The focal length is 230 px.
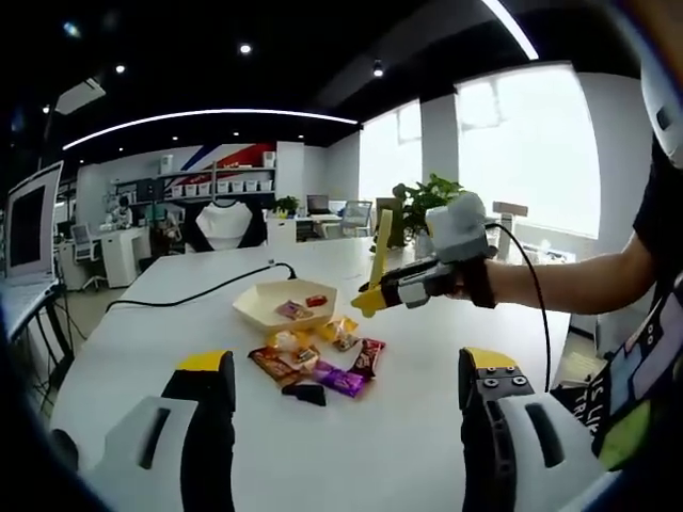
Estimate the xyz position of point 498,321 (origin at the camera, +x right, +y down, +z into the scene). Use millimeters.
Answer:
(305, 138, 365)

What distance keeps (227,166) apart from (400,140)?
3603 mm

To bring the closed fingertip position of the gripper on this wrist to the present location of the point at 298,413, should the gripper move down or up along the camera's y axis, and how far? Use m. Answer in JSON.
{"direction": "down", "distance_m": 0.121}

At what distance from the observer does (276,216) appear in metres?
3.082

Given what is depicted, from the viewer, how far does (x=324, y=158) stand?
519.6 centimetres

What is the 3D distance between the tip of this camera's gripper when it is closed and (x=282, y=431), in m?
0.148

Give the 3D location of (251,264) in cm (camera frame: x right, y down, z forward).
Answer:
(-35.5, 3.9, 76.9)

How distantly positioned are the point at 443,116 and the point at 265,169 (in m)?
3.701

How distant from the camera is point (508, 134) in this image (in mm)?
1690

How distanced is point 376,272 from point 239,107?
386.7 cm

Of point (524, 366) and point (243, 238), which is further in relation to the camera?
point (243, 238)

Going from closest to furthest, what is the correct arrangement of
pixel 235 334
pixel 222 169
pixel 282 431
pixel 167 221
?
pixel 282 431, pixel 235 334, pixel 167 221, pixel 222 169

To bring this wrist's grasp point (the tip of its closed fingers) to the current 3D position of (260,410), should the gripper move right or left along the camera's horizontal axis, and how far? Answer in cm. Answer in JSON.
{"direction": "left", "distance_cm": 9.3}

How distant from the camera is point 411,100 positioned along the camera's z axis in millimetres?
2712

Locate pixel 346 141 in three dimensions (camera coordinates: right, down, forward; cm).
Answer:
(-4.3, -245.1, 448.7)

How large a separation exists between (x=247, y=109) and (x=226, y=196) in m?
2.016

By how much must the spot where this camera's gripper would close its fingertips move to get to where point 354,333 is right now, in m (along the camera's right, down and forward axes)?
(0.014, 0.084, 0.238)

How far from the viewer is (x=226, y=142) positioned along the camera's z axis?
416.2 centimetres

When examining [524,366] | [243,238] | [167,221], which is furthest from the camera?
[167,221]

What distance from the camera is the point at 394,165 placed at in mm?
3374

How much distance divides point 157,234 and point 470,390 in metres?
4.182

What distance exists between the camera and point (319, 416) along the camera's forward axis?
19.0 centimetres

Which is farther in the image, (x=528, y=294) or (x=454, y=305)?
(x=454, y=305)

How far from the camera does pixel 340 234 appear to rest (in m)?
3.110

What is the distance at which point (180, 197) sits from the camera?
368.2cm

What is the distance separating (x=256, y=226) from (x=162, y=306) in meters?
0.804

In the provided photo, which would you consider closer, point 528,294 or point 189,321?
point 528,294
